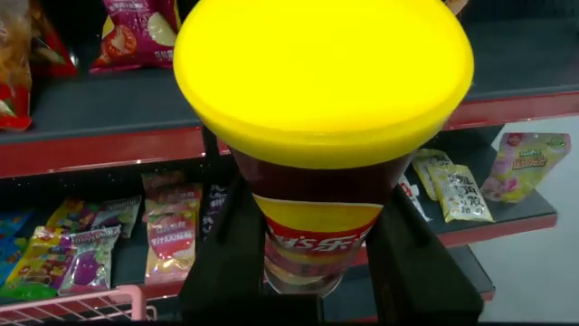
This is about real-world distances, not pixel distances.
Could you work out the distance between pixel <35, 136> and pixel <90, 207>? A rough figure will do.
Approx. 48 centimetres
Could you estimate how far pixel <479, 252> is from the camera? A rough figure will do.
Approx. 127 centimetres
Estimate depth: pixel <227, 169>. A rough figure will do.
Approx. 82 centimetres
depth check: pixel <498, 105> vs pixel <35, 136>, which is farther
Pixel <498, 105>
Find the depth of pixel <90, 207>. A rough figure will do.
Approx. 76 centimetres
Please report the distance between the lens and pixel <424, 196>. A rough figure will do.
Approx. 82 centimetres
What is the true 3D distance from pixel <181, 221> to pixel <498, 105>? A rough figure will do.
Approx. 67 centimetres
